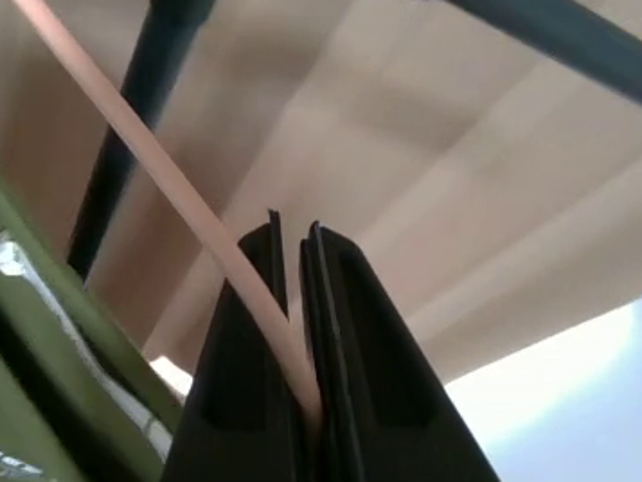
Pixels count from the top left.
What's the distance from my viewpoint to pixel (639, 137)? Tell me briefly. Around 26.8in.
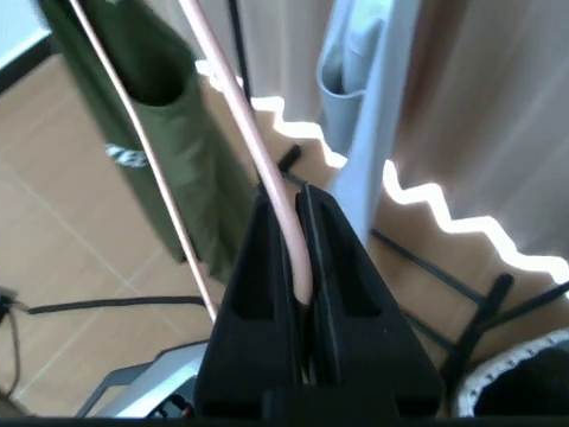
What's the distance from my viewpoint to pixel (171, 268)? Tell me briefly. Around 47.0in.
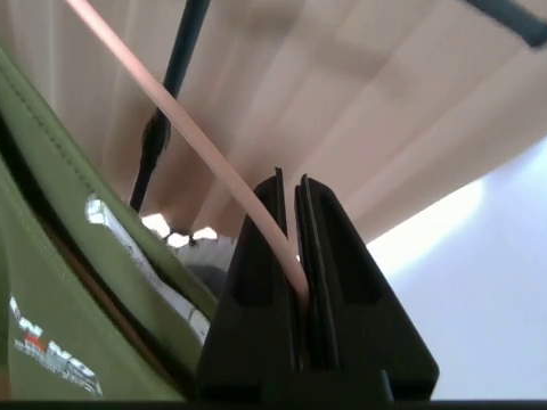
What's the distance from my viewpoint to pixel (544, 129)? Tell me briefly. Around 31.2in.
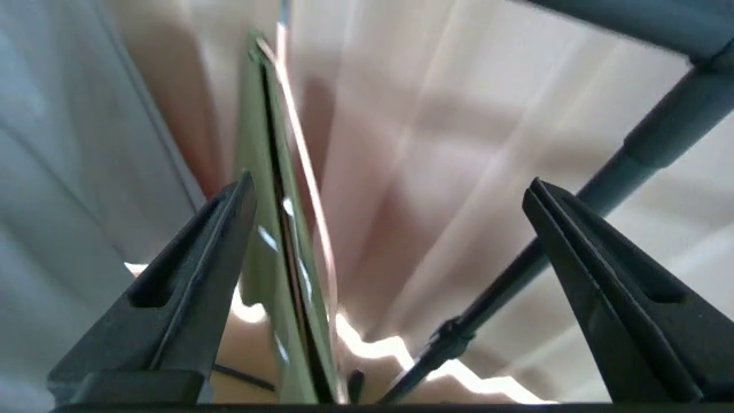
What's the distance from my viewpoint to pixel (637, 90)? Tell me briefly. Around 16.7in.
